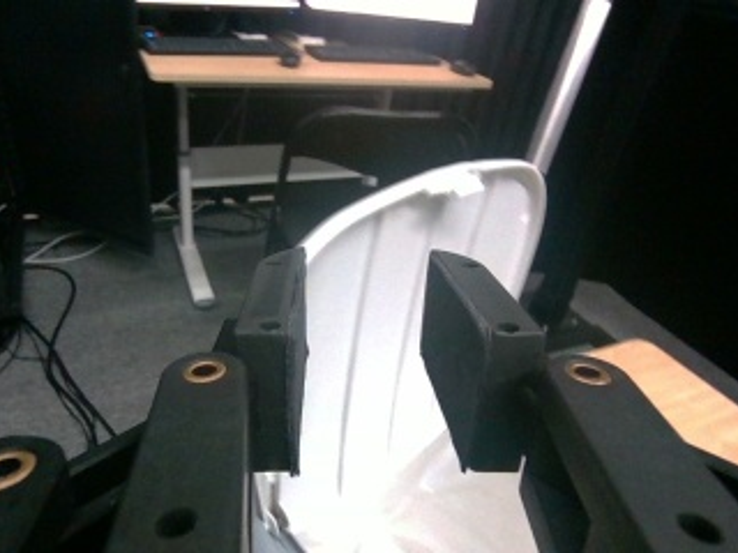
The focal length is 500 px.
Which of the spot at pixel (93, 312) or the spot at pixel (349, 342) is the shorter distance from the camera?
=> In this photo, of the spot at pixel (93, 312) and the spot at pixel (349, 342), the one closer to the camera is the spot at pixel (349, 342).
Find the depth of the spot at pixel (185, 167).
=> The distance between the lens and the spot at pixel (185, 167) is 5.3 ft.
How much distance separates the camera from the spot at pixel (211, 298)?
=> By my estimate, the spot at pixel (211, 298) is 5.1 ft from the camera.
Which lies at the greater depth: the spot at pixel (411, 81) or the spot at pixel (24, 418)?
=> Looking at the spot at pixel (411, 81) and the spot at pixel (24, 418), the one further back is the spot at pixel (411, 81).
